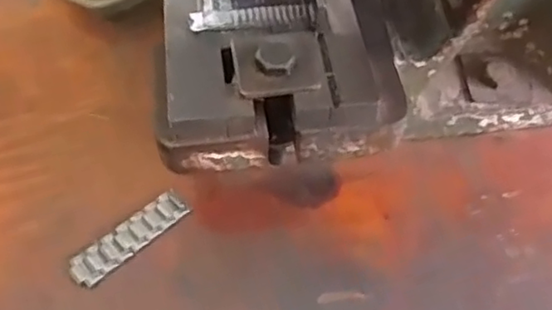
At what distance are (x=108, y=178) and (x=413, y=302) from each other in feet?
0.651

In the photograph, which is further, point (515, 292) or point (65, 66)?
point (65, 66)

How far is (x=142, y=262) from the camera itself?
14.02 inches

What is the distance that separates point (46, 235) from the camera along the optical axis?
36.6cm

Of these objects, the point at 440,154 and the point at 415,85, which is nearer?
the point at 415,85

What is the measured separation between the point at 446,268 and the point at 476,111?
10.4 centimetres

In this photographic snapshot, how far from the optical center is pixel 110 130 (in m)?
0.416

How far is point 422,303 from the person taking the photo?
1.138 feet

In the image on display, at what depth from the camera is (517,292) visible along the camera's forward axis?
351 mm

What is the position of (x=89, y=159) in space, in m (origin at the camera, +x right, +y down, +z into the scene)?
(-0.120, 0.003, 0.402)

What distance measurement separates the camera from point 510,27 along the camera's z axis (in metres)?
0.426

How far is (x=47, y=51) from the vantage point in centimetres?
45.6

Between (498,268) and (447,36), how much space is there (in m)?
0.134

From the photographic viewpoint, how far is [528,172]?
1.299ft

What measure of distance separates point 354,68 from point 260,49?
0.158 feet

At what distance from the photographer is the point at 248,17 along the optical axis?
1.082ft

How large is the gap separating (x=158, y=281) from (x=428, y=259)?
0.501ft

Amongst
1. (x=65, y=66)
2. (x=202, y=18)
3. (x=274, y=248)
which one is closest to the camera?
(x=202, y=18)

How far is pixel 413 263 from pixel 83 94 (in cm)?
24.7

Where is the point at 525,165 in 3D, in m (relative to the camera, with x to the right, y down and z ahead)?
(0.158, 0.007, 0.400)

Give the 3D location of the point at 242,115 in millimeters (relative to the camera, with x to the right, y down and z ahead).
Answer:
(-16, -19, 300)

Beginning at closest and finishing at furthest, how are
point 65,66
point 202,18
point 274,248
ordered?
point 202,18 < point 274,248 < point 65,66

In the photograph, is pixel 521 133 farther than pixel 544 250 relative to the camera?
Yes
